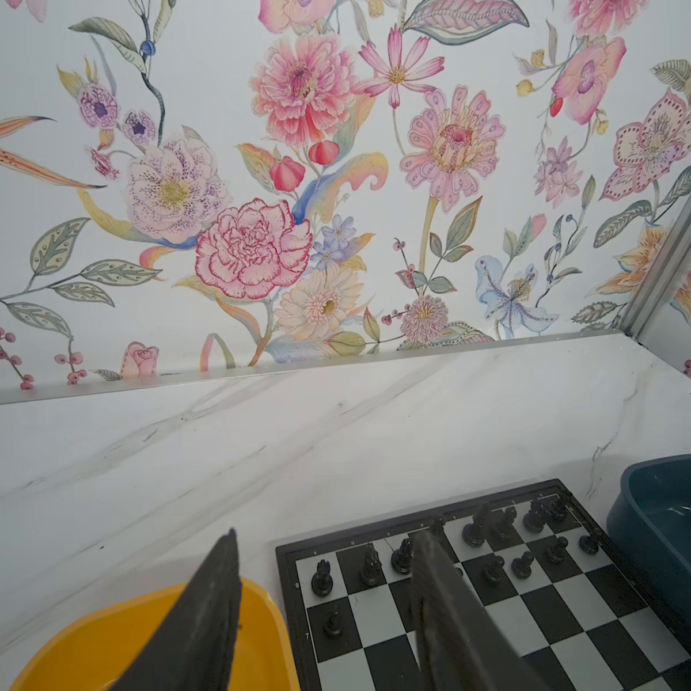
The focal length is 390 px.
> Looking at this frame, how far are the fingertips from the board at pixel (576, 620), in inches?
My estimate: 13.6 inches.
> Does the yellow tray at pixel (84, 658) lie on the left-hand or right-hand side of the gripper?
I'd say left.
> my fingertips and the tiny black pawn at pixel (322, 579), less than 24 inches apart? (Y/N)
Y
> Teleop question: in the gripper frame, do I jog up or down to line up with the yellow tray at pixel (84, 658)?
The gripper should go down.
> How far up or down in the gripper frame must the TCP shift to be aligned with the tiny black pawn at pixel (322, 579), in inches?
The gripper should go 8.5 inches down.
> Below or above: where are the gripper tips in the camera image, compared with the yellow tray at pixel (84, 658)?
The gripper tips appear above the yellow tray at pixel (84, 658) in the camera image.
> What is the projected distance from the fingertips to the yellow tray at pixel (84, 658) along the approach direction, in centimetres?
Approx. 8.0 centimetres.
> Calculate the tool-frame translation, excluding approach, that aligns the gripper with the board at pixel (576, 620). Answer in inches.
You'd move 8.1 inches right and 9.8 inches down.
